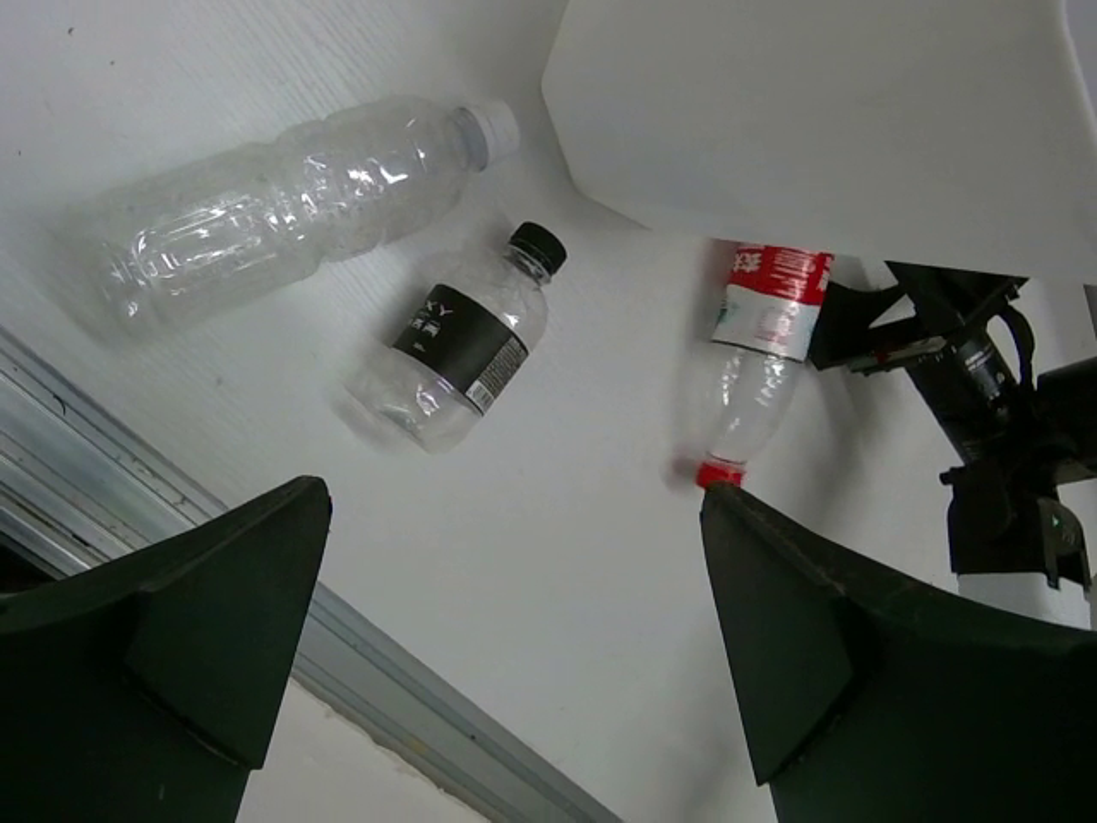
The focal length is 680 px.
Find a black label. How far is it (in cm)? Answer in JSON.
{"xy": [451, 335], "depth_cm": 34.0}
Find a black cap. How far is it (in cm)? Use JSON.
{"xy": [535, 240], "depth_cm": 36.7}
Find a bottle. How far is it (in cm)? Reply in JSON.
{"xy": [436, 381], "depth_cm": 33.9}
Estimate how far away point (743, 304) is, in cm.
45.5
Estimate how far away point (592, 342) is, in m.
0.442
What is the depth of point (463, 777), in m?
0.471
